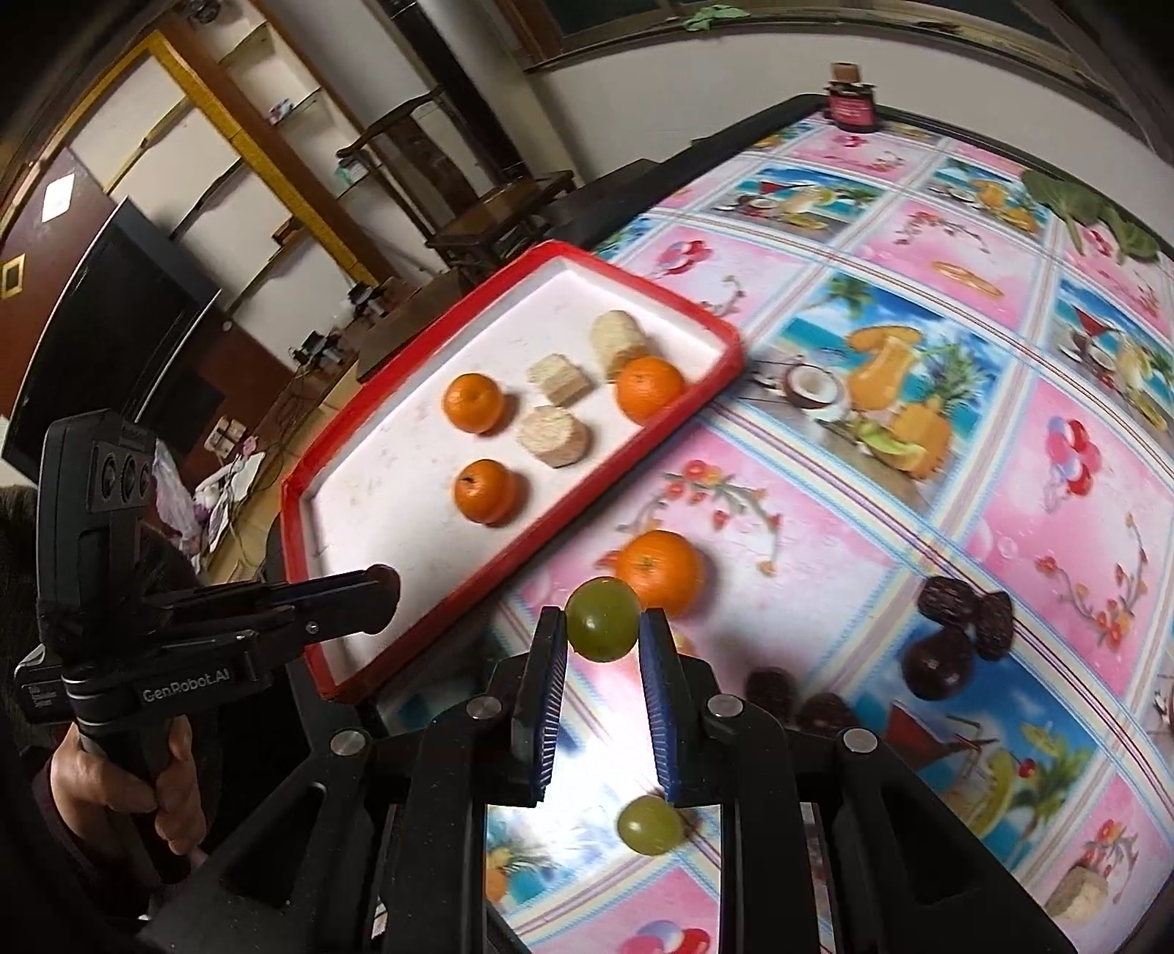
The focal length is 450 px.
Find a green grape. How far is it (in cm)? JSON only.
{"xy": [605, 607], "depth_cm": 12.5}
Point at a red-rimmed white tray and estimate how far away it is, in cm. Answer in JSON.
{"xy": [368, 494], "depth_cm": 29.4}
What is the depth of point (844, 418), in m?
0.196
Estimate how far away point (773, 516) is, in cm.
18.9
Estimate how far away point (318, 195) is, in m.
1.224
